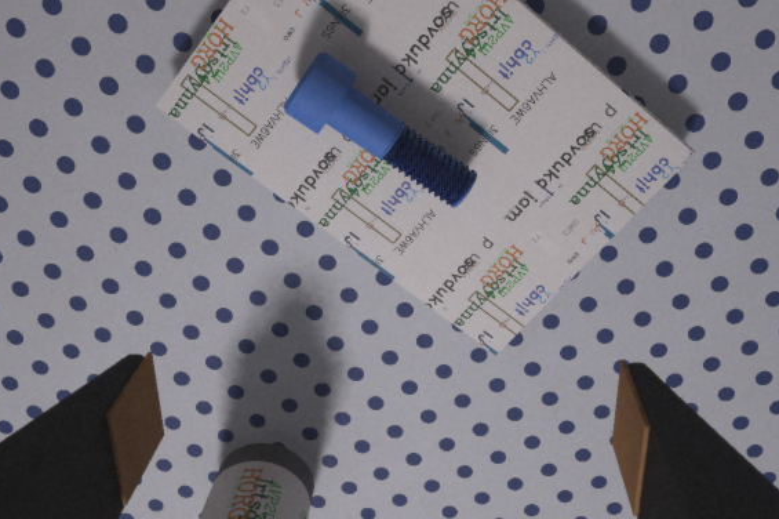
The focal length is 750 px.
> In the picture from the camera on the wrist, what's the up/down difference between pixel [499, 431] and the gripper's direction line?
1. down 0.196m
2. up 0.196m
1
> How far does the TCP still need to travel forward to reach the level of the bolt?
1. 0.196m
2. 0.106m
1
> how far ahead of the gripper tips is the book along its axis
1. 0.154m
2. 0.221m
2
